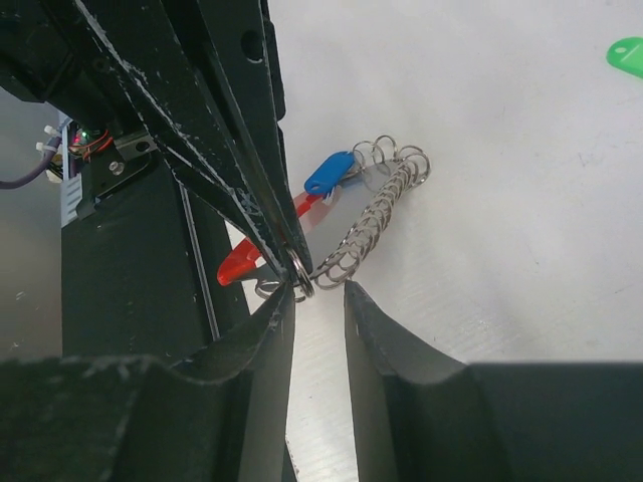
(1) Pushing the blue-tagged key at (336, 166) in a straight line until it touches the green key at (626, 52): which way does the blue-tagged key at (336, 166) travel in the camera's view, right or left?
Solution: right
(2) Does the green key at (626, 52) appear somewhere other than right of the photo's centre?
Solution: no
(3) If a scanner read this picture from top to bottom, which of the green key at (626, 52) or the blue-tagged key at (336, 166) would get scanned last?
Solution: the blue-tagged key
